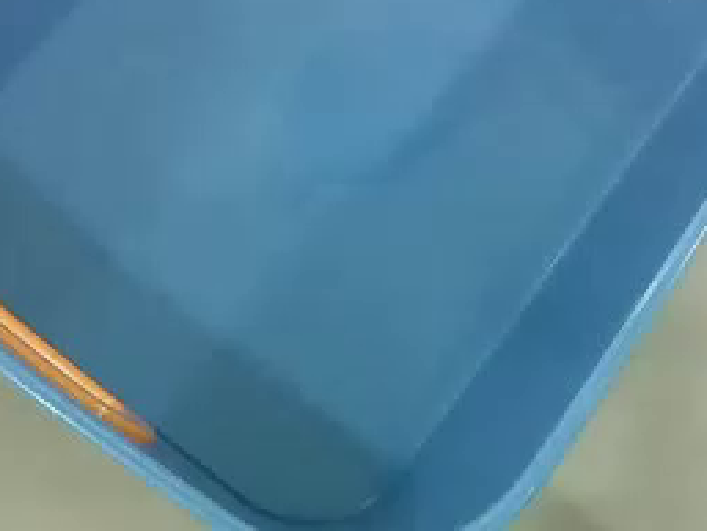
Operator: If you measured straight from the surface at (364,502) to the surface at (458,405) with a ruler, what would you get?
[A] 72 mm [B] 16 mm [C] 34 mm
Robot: [C]
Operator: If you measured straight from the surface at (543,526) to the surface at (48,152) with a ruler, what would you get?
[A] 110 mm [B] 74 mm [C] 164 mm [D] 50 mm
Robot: [C]
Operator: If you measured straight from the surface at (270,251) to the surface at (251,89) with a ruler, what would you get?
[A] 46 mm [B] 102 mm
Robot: [A]
